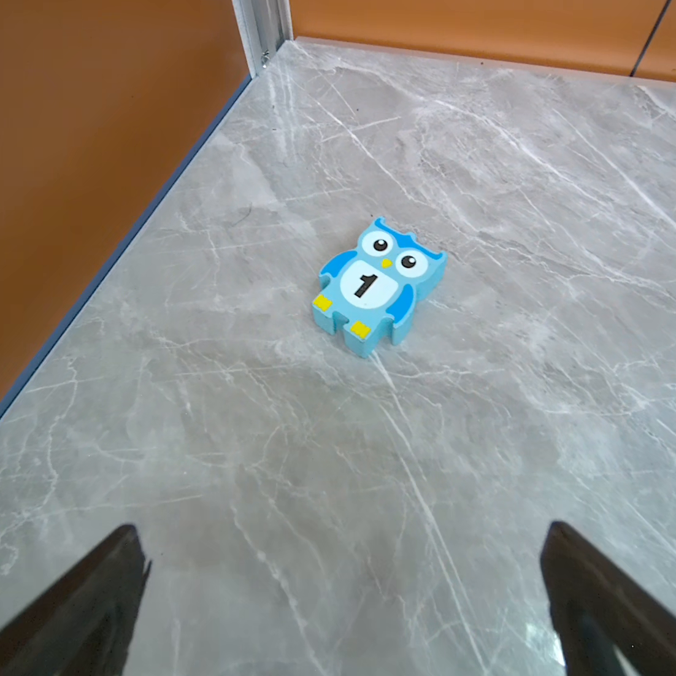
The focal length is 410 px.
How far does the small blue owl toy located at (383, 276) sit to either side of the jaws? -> Right: 21 mm.
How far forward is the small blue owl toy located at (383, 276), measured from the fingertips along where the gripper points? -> Approx. 139 mm.
